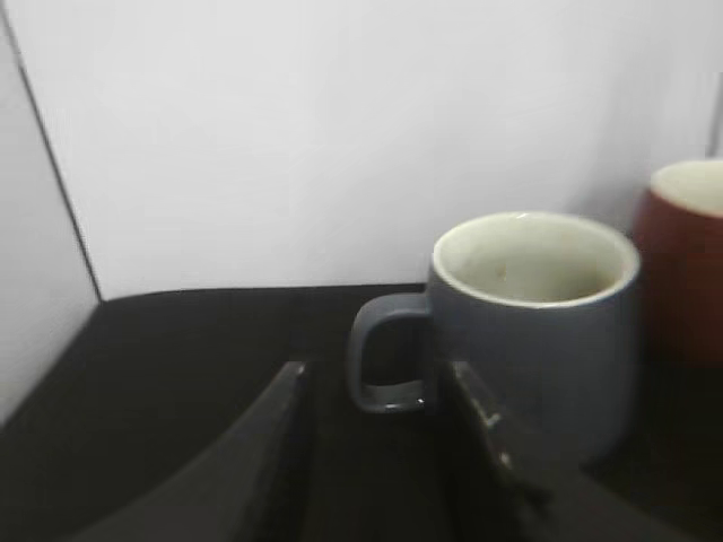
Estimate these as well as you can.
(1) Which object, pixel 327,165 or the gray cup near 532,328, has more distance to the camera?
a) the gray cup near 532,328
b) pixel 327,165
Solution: b
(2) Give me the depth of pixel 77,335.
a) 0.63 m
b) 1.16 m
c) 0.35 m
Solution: c
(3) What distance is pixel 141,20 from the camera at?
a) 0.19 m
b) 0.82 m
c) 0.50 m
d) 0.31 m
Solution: d
